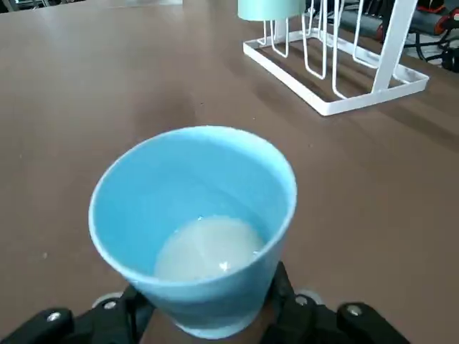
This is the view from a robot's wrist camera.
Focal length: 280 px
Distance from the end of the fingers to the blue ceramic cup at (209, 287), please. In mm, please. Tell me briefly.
From the end effector fingertips to the blue ceramic cup at (209, 287) it is 78 mm.
